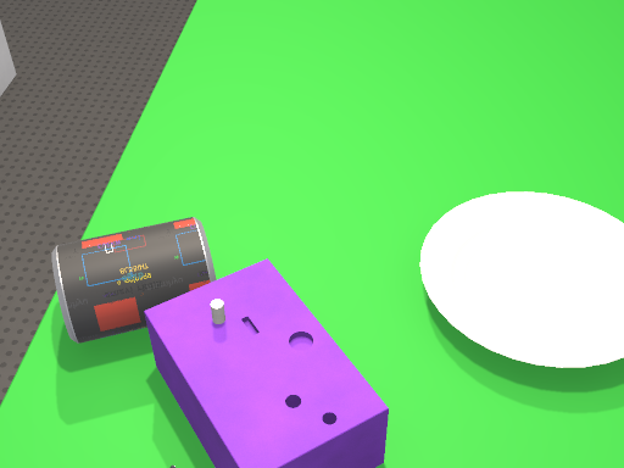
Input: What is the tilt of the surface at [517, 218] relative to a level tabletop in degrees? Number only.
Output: 27
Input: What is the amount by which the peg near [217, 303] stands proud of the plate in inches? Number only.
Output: 0.6
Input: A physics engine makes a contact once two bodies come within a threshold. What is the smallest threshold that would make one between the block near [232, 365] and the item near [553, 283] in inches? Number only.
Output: 3.9
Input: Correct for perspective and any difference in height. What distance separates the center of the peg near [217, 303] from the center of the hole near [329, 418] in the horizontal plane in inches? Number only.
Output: 4.2
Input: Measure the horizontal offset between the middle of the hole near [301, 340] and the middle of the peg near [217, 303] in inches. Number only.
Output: 2.3
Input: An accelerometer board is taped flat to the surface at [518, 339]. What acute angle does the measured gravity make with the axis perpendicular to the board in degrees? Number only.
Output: 24
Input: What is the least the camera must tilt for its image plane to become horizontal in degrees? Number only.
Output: 47
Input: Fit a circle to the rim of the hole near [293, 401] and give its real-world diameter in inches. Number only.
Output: 0.4
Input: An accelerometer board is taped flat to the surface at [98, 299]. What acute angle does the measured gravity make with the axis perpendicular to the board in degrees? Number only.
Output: 58
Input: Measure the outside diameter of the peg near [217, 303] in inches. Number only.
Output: 0.3
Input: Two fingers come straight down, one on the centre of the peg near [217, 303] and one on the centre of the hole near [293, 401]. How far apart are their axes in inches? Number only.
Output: 3.3
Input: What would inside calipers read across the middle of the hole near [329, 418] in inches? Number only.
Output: 0.3
